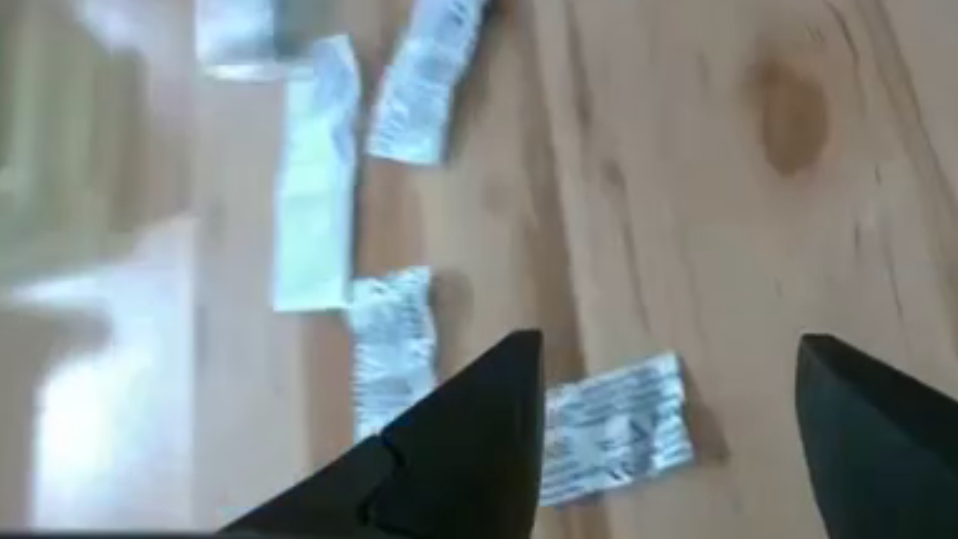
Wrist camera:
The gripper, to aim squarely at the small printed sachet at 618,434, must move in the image down.
